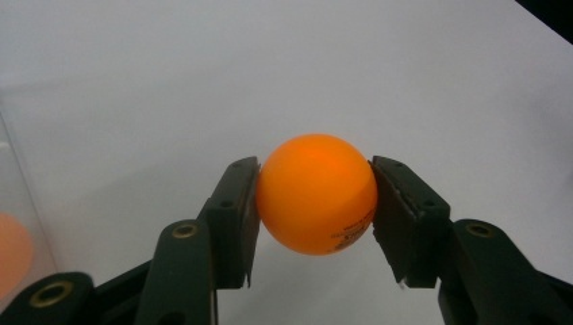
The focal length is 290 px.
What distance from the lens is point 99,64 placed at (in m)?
0.196

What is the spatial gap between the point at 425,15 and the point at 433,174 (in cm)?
20.7

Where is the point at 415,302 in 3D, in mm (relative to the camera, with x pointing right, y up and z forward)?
(77, -83, 173)

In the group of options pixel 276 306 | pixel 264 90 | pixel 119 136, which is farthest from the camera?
pixel 264 90

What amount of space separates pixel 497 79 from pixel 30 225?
15.73 inches

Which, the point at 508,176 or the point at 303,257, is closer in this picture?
the point at 303,257

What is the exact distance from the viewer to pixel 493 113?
0.275m

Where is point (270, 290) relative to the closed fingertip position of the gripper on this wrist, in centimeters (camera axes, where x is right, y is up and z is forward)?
(-1.8, -6.1, 4.3)

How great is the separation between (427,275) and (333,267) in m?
0.105

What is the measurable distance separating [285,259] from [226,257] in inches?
3.91

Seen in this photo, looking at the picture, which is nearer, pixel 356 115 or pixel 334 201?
pixel 334 201

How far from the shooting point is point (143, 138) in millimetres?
179

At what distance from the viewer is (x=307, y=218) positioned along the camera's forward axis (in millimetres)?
77

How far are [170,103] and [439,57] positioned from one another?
0.859 feet

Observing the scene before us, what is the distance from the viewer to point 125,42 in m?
0.209

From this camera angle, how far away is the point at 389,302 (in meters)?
0.170

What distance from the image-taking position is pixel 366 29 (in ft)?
0.946

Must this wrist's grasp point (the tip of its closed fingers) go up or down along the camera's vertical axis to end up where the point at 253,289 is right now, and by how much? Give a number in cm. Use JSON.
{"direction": "down", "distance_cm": 6.0}

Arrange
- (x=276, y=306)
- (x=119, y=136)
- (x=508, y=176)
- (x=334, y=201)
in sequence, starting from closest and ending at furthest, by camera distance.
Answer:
1. (x=334, y=201)
2. (x=276, y=306)
3. (x=119, y=136)
4. (x=508, y=176)

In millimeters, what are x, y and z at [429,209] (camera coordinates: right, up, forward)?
(30, -10, 62)

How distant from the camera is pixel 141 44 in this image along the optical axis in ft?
0.696

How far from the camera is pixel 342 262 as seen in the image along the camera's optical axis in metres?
0.174

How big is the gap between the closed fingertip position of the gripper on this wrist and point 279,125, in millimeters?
102

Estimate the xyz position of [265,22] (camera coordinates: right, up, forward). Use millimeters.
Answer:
(-19, 123, 256)

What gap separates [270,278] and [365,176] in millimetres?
104

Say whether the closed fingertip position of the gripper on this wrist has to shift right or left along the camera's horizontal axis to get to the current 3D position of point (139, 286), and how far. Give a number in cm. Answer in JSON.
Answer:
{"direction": "left", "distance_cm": 4.2}

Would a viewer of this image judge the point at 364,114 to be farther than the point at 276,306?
Yes
